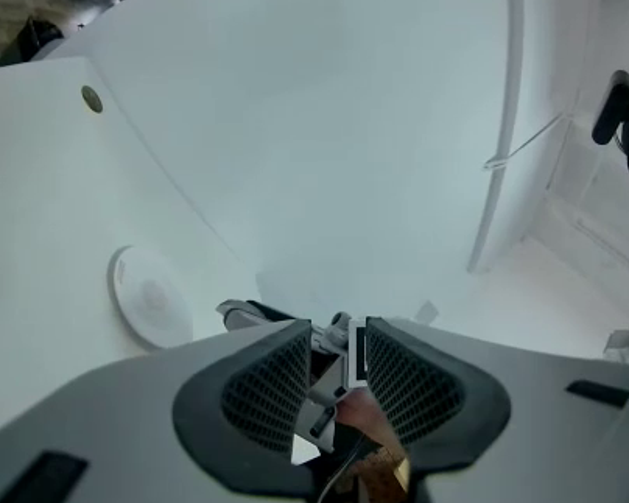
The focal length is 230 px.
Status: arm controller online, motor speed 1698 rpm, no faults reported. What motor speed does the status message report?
1698 rpm
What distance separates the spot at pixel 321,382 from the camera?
approx. 8.8 inches
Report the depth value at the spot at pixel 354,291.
approx. 52.3 inches
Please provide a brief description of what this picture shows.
A two-fingered gripper with dark, textured pads is seen in a white-walled workspace, with a round white object on a pale surface to the left and other equipment visible beyond the fingers.
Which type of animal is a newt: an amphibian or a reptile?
An amphibian
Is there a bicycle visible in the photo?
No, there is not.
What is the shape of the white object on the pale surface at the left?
Round
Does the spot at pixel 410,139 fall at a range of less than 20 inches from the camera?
no
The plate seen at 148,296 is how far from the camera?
approx. 13.3 inches
